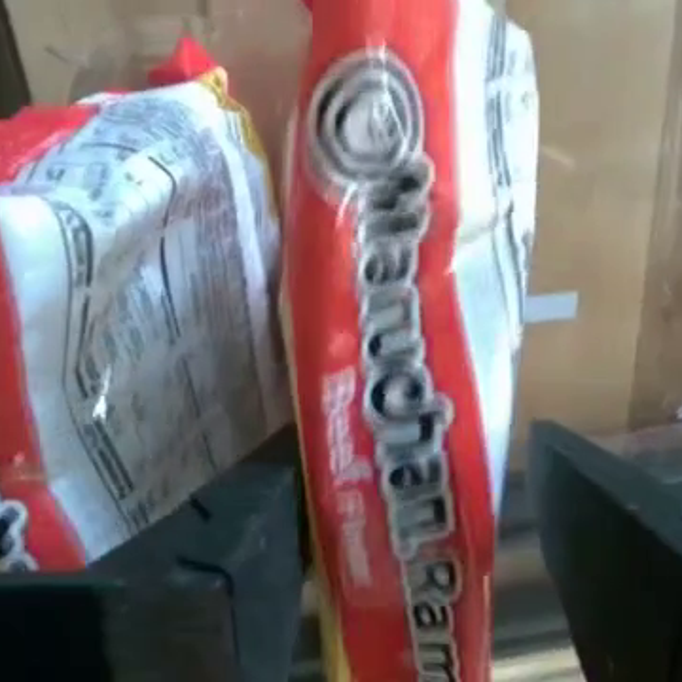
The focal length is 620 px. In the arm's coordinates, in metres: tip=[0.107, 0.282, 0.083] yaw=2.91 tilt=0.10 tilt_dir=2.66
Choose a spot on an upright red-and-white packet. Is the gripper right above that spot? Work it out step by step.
Upright red-and-white packet: at (396, 360)
Spot straight below the gripper: (429, 445)
Gap right in the image ~ -0.009 m
Gap up in the image ~ 0.025 m
Image right, in the arm's axes = (cos(yaw), sin(yaw)) = (cos(2.91), sin(2.91)) = (-0.973, 0.230)
Image up, in the arm's axes = (-sin(yaw), cos(yaw)) = (-0.230, -0.973)
Move = gap right * image right + gap up * image up = -0.009 * (-0.973, 0.230) + 0.025 * (-0.230, -0.973) = (0.003, -0.026) m
New position = tip + move = (0.107, 0.282) + (0.003, -0.026) = (0.110, 0.256) m
Length of the move = sqrt(0.003**2 + (-0.026)**2) = 0.026 m
Lined up (within 0.02 m)? 0.026 >= 0.02, so no
